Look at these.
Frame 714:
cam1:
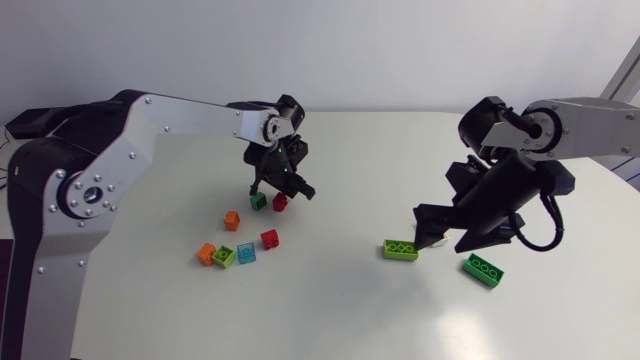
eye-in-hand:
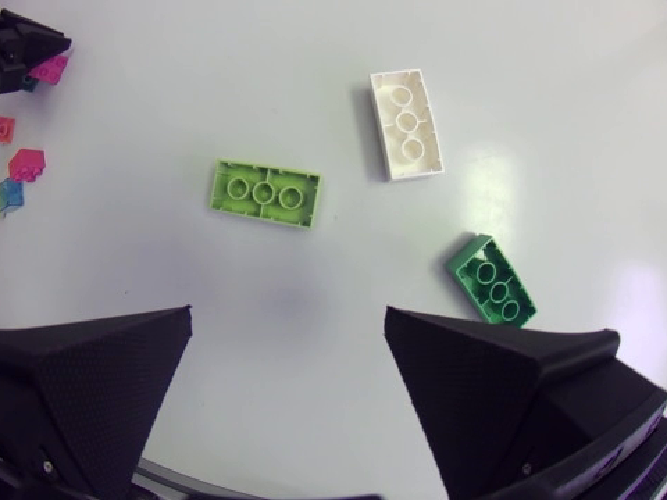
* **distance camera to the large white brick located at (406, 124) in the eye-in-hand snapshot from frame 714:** 16.4 centimetres
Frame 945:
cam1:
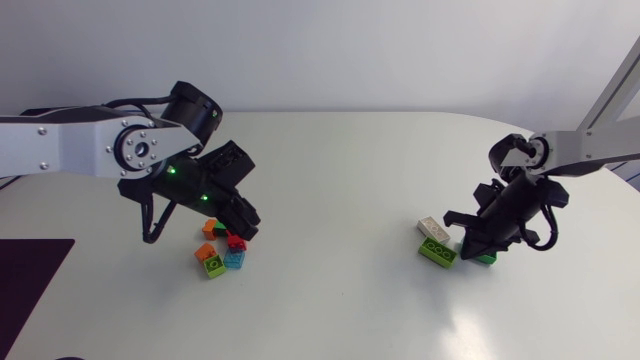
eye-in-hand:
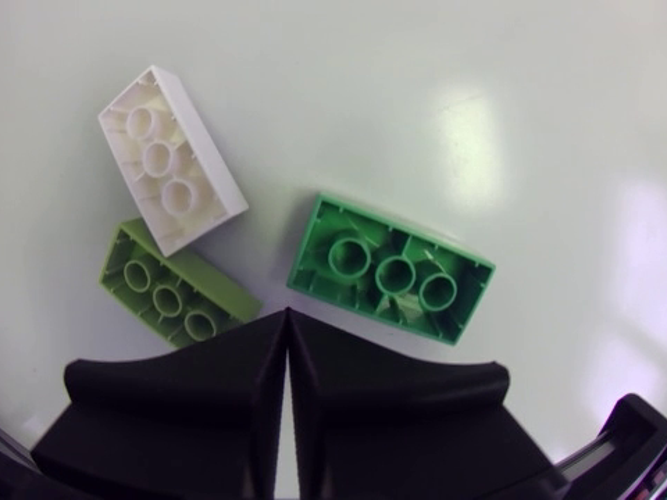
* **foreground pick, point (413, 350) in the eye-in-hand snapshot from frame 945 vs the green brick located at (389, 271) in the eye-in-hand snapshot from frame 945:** the green brick located at (389, 271) in the eye-in-hand snapshot from frame 945
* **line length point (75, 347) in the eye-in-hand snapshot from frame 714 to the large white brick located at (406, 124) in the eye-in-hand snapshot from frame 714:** 17.5 centimetres
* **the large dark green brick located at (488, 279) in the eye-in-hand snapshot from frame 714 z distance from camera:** 17.3 centimetres
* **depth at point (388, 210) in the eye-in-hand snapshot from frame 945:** 11.6 centimetres
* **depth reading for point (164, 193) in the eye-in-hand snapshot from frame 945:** 9.6 centimetres
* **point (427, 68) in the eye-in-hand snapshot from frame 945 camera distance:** 10.1 centimetres
